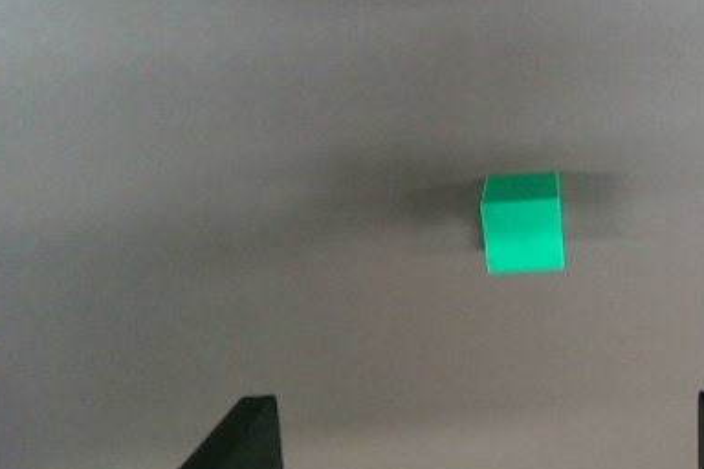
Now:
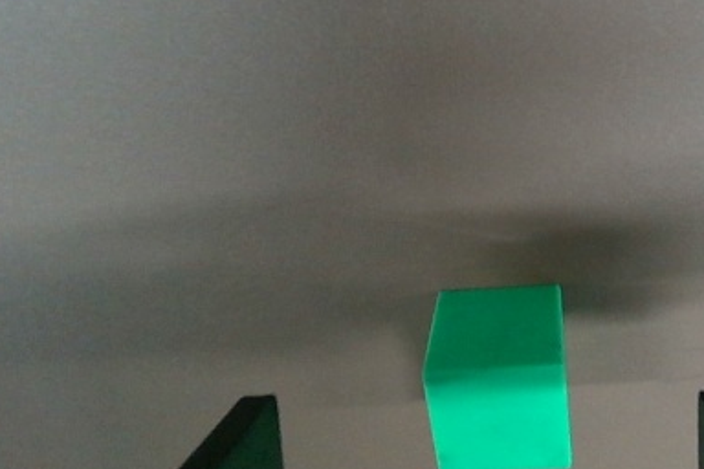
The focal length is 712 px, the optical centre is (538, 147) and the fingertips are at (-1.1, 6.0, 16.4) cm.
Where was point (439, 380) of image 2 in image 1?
[491, 202]
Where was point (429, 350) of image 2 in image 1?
[483, 198]
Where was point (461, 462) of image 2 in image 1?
[500, 263]
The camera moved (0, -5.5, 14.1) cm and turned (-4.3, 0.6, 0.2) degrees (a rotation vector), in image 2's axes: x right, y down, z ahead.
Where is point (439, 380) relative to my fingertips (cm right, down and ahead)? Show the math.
Match in image 1: (491, 202)
Lens distortion: small
With the camera's turn undone = (491, 202) rotated by (4.3, -0.6, -0.2) degrees = (484, 149)
Shift in y = 149 - 380 = -231 px
Pixels from centre = 149 - 147 = 2 px
Depth = (focal length * move down - pixels from centre * move ahead) / shift = (712 * (-5.5) - 2 * 14.1) / (-231) = (-3916 - 28.2) / (-231) = -3944.2 / (-231) = 17.1 cm
Right of the camera = (x - centre x) * depth / focal length = (439 - 538) * 17.1 / 712 = -2.4 cm
Down from the camera = (y - centre y) * depth / focal length = (380 - 147) * 17.1 / 712 = 5.6 cm
From the fingertips = (right, down, depth) - fingertips = (-2.4, 5.6, 17.1) - (-1.1, 6.0, 16.4) = (-1.3, -0.4, 0.7) cm
Would closing now pinch that exact spot? maybe
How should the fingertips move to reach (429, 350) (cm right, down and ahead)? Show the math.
Match in image 1: (483, 198)
Lens distortion: small
With the camera's turn undone = (483, 198) rotated by (4.3, -0.6, -0.2) degrees = (476, 145)
Shift in y = 145 - 350 = -205 px
Pixels from centre = 145 - 147 = -2 px
Depth = (focal length * move down - pixels from centre * move ahead) / shift = (712 * (-5.5) - (-2) * 14.1) / (-205) = (-3916 - (-28.2)) / (-205) = -3887.8 / (-205) = 19.0 cm
Right of the camera = (x - centre x) * depth / focal length = (429 - 538) * 19.0 / 712 = -2.9 cm
Down from the camera = (y - centre y) * depth / focal length = (350 - 147) * 19.0 / 712 = 5.4 cm
From the fingertips = (right, down, depth) - fingertips = (-2.9, 5.4, 19.0) - (-1.1, 6.0, 16.4) = (-1.8, -0.6, 2.6) cm
Would closing now pinch that exact spot? no
